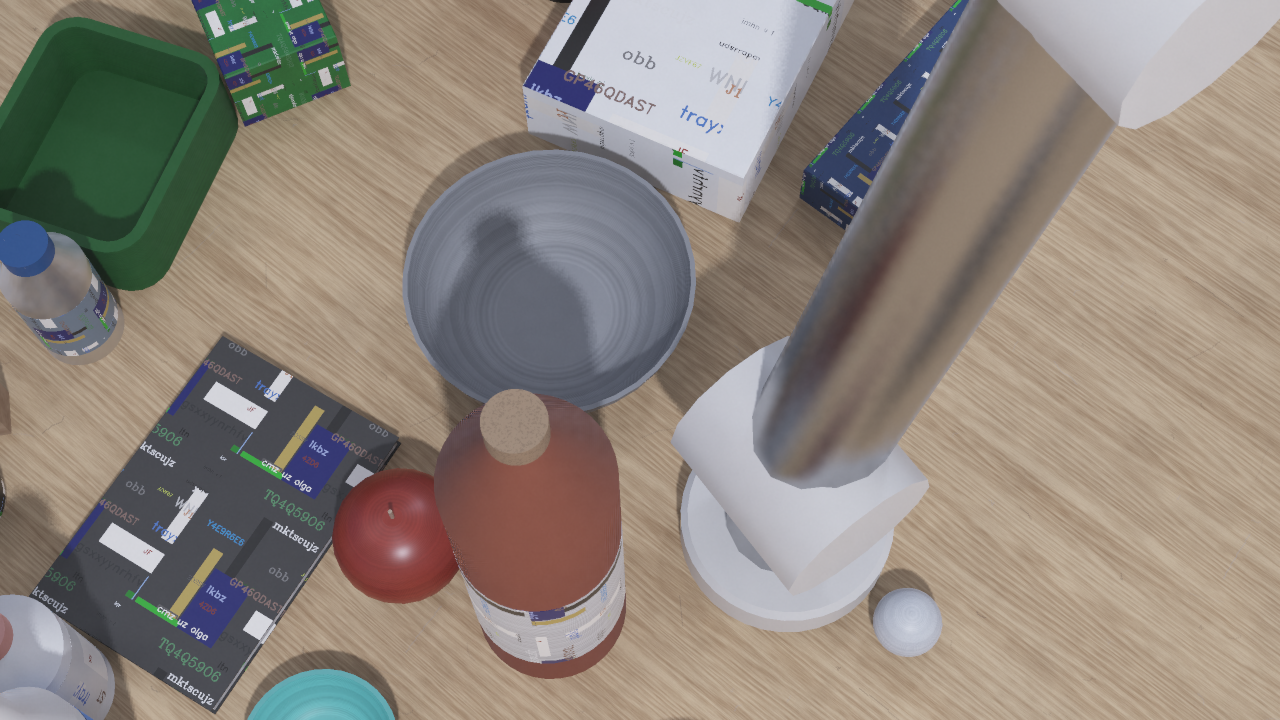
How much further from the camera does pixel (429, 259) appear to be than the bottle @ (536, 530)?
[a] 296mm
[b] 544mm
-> [a] 296mm
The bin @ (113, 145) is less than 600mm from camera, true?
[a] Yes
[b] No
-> [b] No
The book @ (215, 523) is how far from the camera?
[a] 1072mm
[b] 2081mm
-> [a] 1072mm
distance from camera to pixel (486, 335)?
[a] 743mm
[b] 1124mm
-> [b] 1124mm
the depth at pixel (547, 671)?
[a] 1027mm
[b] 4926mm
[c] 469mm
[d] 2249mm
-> [a] 1027mm
